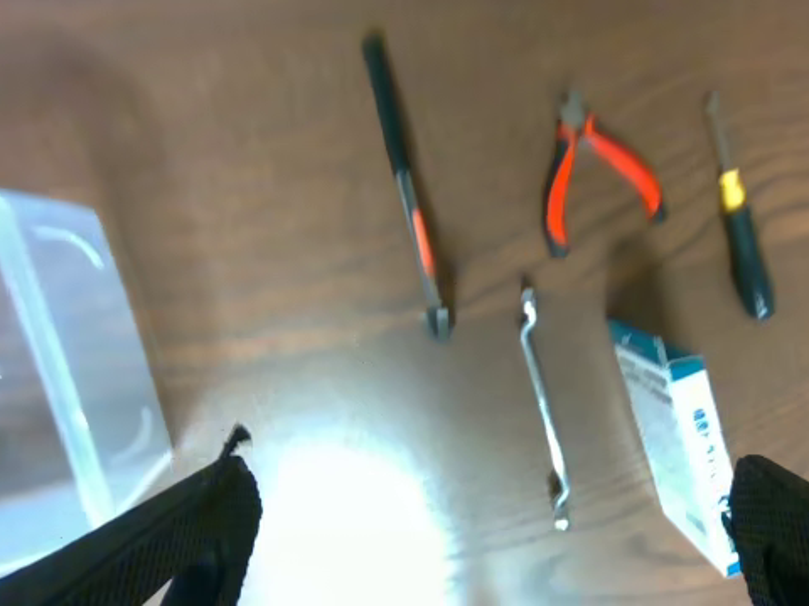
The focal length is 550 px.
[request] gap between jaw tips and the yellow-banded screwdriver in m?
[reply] ~0.313 meters
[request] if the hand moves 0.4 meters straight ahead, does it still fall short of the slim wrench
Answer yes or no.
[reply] No
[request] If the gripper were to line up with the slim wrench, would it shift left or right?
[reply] Right
